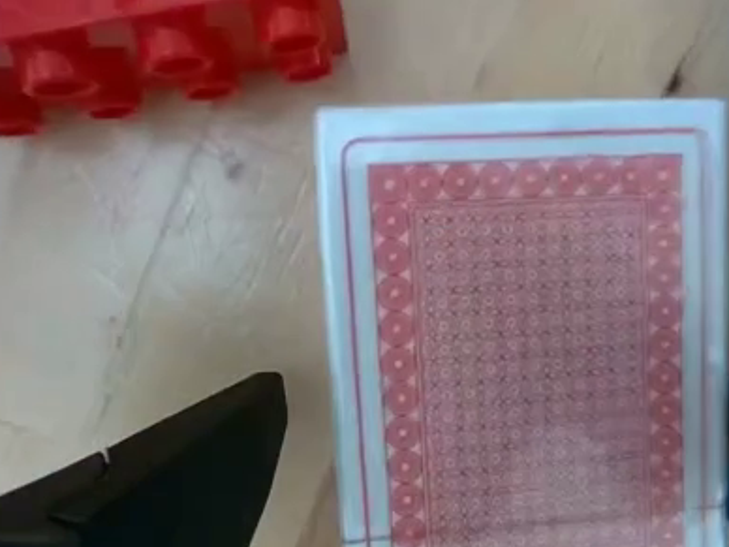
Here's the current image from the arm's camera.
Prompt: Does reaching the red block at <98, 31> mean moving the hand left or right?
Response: Left

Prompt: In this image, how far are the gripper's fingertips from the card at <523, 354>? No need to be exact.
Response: 0.01 meters

